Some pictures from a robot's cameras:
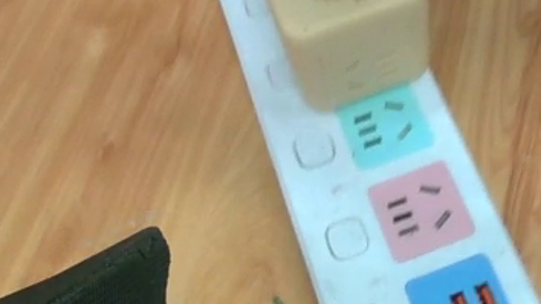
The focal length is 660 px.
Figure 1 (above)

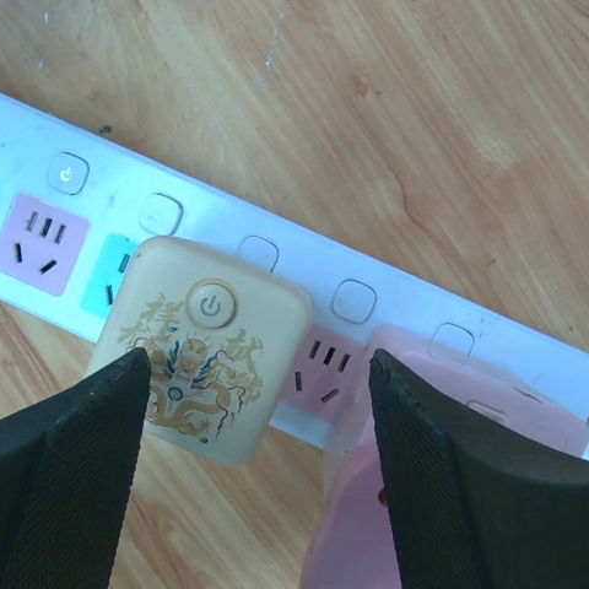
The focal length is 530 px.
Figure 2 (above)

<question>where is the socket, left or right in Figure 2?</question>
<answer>left</answer>
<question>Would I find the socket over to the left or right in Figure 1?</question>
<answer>right</answer>
